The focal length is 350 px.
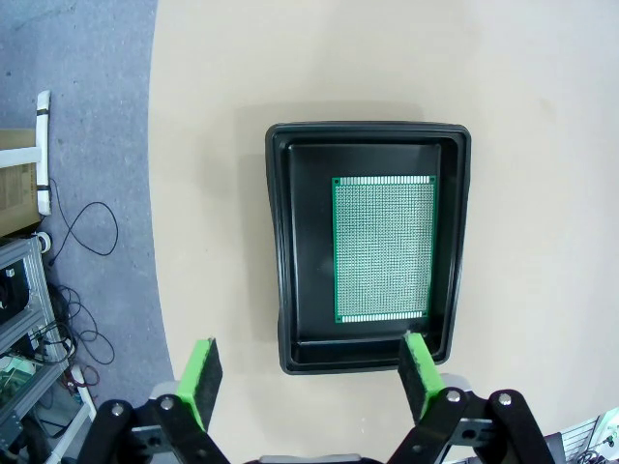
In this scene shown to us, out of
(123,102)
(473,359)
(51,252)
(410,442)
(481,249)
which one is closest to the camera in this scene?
(410,442)

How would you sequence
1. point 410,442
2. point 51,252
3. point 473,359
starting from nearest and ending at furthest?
point 410,442 → point 473,359 → point 51,252

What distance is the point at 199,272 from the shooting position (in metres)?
0.27

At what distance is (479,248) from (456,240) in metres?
0.05

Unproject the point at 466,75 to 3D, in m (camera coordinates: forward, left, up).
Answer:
(0.230, -0.121, 0.124)

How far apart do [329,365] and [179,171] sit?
0.624 feet

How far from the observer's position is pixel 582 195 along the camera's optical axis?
0.846 ft

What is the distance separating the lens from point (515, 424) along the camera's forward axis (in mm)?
78

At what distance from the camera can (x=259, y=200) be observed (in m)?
0.26

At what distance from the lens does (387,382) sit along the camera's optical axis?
0.30 meters

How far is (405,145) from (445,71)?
69 mm

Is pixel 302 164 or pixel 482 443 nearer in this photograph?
pixel 482 443

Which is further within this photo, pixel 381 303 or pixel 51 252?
pixel 51 252

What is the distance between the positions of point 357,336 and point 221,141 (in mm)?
191

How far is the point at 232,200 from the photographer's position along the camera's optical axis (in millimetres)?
254

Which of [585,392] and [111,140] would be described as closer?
[585,392]

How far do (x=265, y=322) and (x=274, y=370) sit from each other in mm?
51

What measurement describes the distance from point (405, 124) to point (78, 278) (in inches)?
55.86

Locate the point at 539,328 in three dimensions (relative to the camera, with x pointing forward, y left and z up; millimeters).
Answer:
(295, -234, -93)

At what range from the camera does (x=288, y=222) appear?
23.8 centimetres

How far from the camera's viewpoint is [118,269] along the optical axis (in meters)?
1.18

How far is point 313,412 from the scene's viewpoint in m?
0.31

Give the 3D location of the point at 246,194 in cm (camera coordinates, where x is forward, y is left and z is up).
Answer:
(25.3, 4.7, 3.1)
